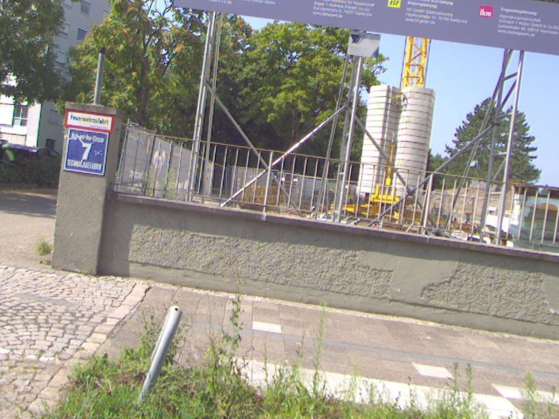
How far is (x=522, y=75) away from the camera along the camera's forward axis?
785 centimetres

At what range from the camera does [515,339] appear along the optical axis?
700cm

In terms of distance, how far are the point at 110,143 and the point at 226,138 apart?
4098 cm

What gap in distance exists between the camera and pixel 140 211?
23.4 ft

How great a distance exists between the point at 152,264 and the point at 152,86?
26.6m

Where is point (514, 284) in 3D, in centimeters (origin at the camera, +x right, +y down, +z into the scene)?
(273, 84, 736)

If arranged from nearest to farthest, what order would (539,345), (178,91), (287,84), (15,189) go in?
(539,345) → (15,189) → (287,84) → (178,91)

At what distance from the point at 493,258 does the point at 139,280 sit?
4.21 meters

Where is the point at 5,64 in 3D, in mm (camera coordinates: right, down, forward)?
(-9148, -4660, 19054)

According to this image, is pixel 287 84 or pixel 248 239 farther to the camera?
pixel 287 84

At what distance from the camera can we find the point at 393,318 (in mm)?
7141

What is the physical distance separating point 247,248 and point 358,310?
149cm

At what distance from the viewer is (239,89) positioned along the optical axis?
145ft

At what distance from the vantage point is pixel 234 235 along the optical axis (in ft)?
23.7

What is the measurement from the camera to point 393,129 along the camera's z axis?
96.3 ft

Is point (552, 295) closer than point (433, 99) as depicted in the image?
Yes

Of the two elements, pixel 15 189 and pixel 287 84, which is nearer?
pixel 15 189

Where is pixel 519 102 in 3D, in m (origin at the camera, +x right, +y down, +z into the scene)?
(3.00, -1.31, 7.86)

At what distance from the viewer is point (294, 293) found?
726cm

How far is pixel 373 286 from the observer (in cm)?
728

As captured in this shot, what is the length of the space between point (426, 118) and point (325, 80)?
5.37 m

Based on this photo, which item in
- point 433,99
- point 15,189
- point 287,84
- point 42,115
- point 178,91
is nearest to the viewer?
point 15,189

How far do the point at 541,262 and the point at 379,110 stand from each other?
22497 millimetres
